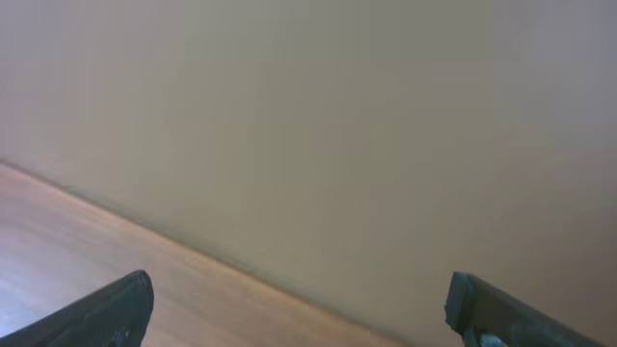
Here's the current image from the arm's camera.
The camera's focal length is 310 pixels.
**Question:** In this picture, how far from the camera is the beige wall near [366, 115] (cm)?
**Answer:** 36.5cm.

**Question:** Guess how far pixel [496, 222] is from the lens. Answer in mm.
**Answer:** 370mm.

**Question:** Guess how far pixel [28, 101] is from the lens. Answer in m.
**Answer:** 0.527m.

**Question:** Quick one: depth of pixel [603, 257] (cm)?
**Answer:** 34.9cm.

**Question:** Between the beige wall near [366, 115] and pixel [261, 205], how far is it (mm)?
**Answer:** 208mm.

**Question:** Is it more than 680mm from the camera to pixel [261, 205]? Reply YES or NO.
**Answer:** NO.

